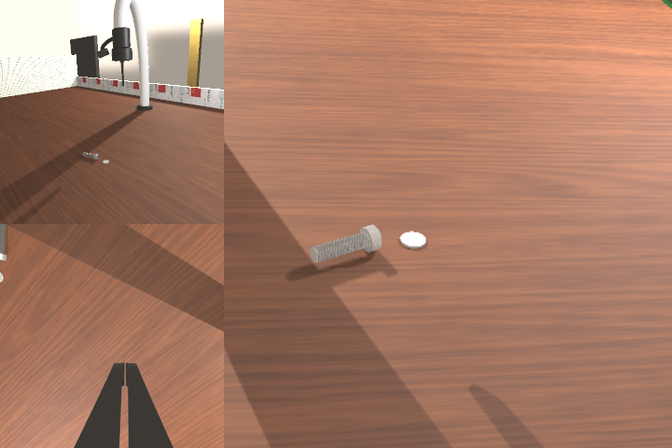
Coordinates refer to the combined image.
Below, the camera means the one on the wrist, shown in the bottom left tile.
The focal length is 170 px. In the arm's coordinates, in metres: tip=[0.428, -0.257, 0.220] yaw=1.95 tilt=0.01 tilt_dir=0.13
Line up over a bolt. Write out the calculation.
Bolt: at (0, 244)
Where the gripper would land: (126, 309)
Error right in the picture ≈ -0.188 m
Error up in the picture ≈ 0.098 m
Picture right, in the arm's axes = (cos(yaw), sin(yaw)) = (cos(1.95), sin(1.95)) = (-0.370, 0.929)
Picture up, in the arm's axes = (-sin(yaw), cos(yaw)) = (-0.929, -0.370)
Move = error right · picture right + error up · picture up = -0.188 · (-0.370, 0.929) + 0.098 · (-0.929, -0.370) = (-0.021, -0.211) m
Target = tip + move = (0.428, -0.257) + (-0.021, -0.211) = (0.407, -0.468) m
Length of the move = √((-0.021)² + (-0.211)²) = 0.212 m
Lined up to begin with (within 0.02 m)? 0.212 ≥ 0.02, so no
